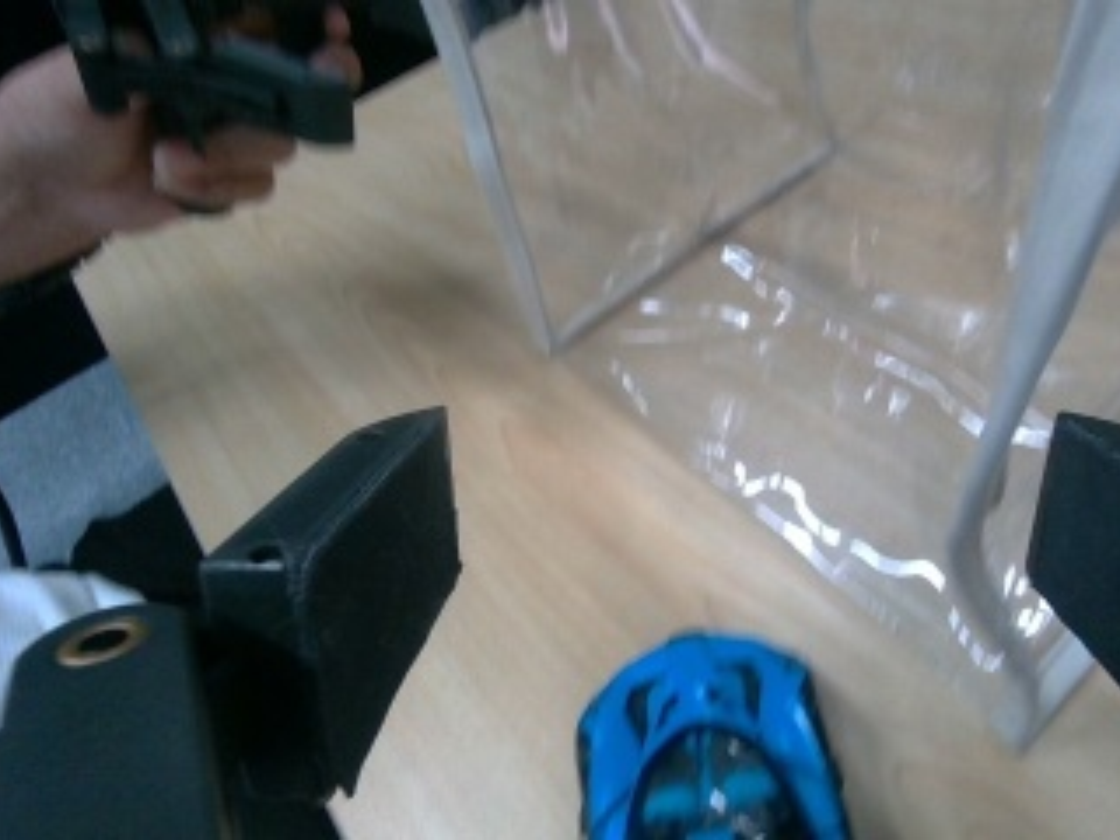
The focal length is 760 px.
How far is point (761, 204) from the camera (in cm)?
40.1
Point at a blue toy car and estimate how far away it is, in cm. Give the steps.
Position in the image: (701, 743)
Opposite edges: (579, 736), (824, 736)
Apparent size = 824 - 579 = 245 px
Physical size ~ 6.4 cm
Depth = focal length * physical size / apparent size = 760 * 6.4 / 245 = 19.9 cm
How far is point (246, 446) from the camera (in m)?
0.358
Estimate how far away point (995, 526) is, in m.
0.247
